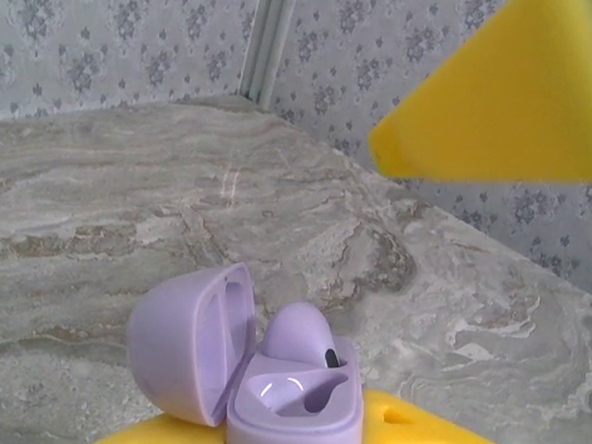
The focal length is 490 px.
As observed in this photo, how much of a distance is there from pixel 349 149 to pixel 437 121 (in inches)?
28.85

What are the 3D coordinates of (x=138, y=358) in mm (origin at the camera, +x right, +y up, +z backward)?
(-22, -19, -66)

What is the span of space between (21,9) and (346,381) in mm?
576

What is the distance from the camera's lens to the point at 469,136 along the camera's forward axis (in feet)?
0.23

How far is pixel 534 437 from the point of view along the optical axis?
35.4 centimetres

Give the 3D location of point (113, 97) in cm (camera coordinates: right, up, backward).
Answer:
(-24.3, 16.6, -64.8)

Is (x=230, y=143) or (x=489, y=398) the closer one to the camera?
(x=489, y=398)

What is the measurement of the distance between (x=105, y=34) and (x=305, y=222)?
1.126 feet

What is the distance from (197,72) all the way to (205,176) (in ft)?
0.94

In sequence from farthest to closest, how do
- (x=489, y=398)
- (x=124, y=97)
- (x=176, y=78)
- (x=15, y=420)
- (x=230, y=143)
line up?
(x=176, y=78) > (x=124, y=97) > (x=230, y=143) > (x=489, y=398) > (x=15, y=420)

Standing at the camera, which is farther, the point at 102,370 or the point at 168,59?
the point at 168,59

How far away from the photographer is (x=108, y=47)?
23.87 inches

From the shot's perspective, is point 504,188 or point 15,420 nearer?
point 15,420

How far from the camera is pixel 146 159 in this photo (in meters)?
0.53

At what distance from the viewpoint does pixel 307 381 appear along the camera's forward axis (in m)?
0.07

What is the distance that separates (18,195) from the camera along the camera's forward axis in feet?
1.35

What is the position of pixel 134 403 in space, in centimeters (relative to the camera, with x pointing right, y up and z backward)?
(-9.5, -10.7, -28.2)

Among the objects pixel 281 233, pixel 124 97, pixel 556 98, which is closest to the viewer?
pixel 556 98

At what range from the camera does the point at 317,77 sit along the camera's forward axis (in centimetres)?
79.3

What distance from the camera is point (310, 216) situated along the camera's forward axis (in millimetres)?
529

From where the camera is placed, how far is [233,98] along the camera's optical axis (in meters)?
0.77

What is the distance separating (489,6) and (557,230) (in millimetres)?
291

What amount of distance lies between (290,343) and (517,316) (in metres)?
0.46
